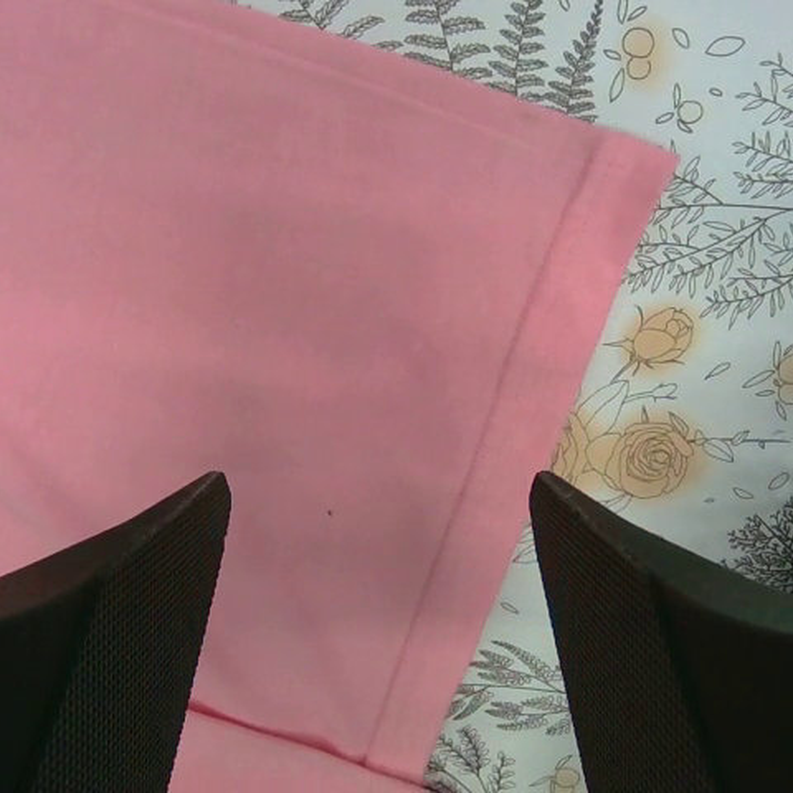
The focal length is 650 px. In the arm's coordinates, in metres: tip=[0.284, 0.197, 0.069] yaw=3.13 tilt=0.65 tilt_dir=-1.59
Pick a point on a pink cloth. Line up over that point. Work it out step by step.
Pink cloth: at (175, 240)
Spot straight below the gripper: (378, 425)
Error right in the picture ≈ -0.060 m
Error up in the picture ≈ 0.056 m
Picture right, in the arm's axes = (cos(yaw), sin(yaw)) = (cos(3.13), sin(3.13)) = (-1.000, 0.012)
Picture up, in the arm's axes = (-sin(yaw), cos(yaw)) = (-0.012, -1.000)
Move = error right * picture right + error up * picture up = -0.060 * (-1.000, 0.012) + 0.056 * (-0.012, -1.000) = (0.059, -0.057) m
Target = tip + move = (0.284, 0.197) + (0.059, -0.057) = (0.343, 0.140) m
Distance to move = sqrt(0.059^2 + (-0.057)^2) = 0.082 m
Lined up before moving (within 0.02 m)? 0.082 >= 0.02, so no
